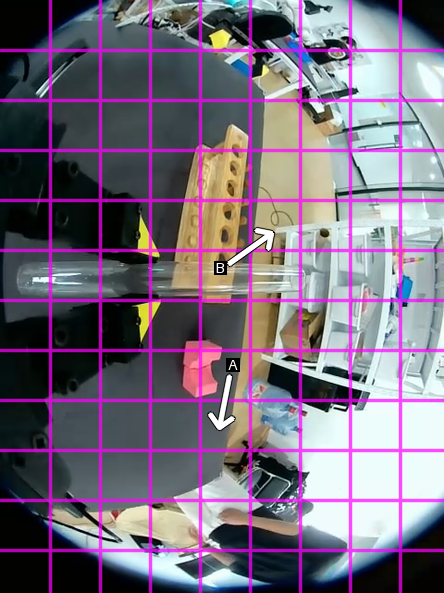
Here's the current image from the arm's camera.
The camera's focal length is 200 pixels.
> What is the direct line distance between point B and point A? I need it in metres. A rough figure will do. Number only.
1.6
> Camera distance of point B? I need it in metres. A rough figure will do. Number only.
1.7
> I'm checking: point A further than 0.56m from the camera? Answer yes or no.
no
